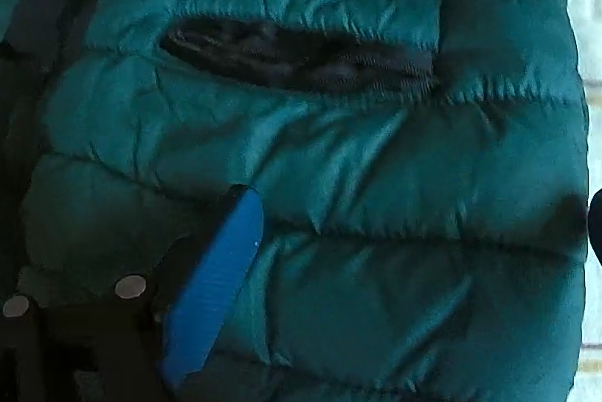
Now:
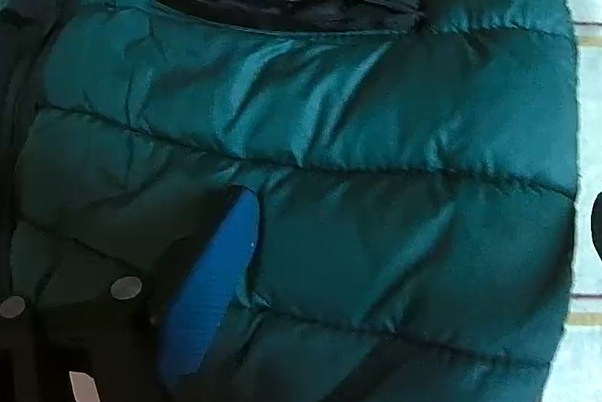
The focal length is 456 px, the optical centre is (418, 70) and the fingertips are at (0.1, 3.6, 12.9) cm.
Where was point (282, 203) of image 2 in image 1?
[301, 271]
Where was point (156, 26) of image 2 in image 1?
[162, 77]
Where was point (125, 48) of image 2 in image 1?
[131, 98]
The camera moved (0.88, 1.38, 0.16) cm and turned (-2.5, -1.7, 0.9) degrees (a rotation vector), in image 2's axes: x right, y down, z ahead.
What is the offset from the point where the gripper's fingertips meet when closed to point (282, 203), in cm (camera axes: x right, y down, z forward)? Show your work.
In image 1: (301, 271)
Lens distortion: too large to triangulate
Depth by eye ≈ 11.1 cm
Right of the camera ≈ -3.5 cm
Down from the camera ≈ 3.5 cm
Offset = (right, down, depth) - fingertips = (-3.5, 3.5, 11.1) - (0.1, 3.6, 12.9) = (-3.6, -0.1, -1.8) cm
Would closing now pinch that exact spot? maybe
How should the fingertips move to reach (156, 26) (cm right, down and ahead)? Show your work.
In image 1: (162, 77)
Lens distortion: too large to triangulate
Depth by eye ≈ 14.9 cm
Right of the camera ≈ -9.8 cm
Down from the camera ≈ -1.6 cm
Offset = (right, down, depth) - fingertips = (-9.8, -1.6, 14.9) - (0.1, 3.6, 12.9) = (-9.9, -5.2, 2.0) cm
Would closing now pinch that exact spot? no
